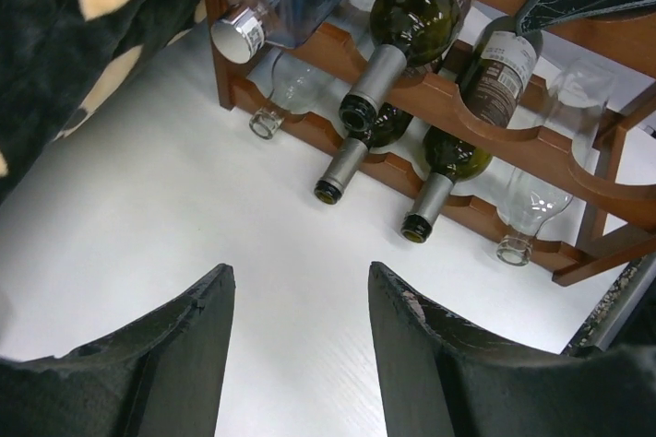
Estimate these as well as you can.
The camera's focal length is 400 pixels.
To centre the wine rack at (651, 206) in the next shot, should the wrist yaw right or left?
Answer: Right
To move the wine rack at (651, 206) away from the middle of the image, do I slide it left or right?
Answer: Right
